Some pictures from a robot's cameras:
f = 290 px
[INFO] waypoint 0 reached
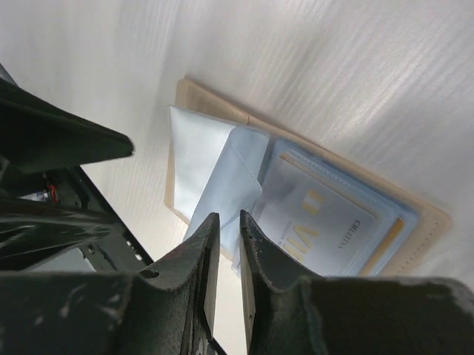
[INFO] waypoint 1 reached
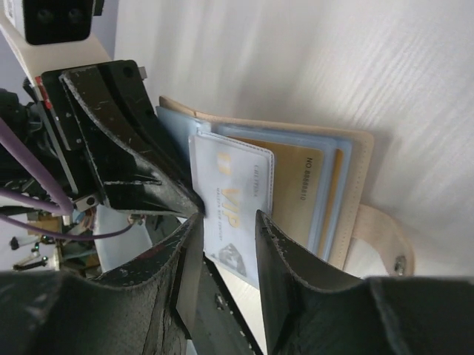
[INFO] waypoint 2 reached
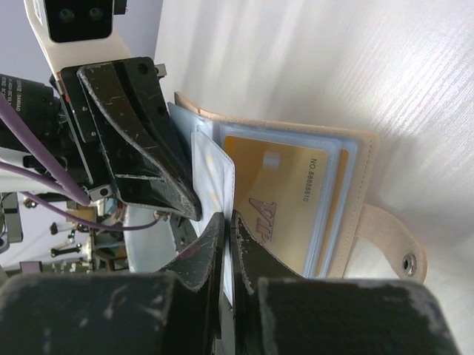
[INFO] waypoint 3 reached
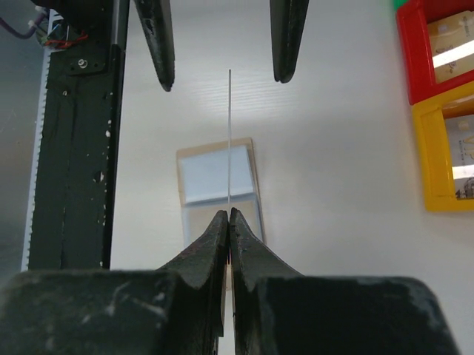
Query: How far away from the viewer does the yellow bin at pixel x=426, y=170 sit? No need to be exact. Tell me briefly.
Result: Roughly 0.31 m.
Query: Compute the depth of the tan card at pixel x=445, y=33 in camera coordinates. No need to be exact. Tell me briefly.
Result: Looks like 0.34 m.
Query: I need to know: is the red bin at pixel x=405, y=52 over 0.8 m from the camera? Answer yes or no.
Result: No.
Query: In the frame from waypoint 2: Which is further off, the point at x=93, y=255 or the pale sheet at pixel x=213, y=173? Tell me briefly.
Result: Farther: the point at x=93, y=255
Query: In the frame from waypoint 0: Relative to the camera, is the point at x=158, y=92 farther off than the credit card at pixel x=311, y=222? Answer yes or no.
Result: Yes.
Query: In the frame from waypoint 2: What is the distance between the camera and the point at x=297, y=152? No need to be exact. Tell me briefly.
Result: Estimated at 0.15 m.
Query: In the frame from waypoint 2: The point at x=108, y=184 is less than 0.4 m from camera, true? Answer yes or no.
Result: Yes.
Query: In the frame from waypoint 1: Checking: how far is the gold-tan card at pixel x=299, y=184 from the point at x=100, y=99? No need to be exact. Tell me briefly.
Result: My estimate is 0.13 m.
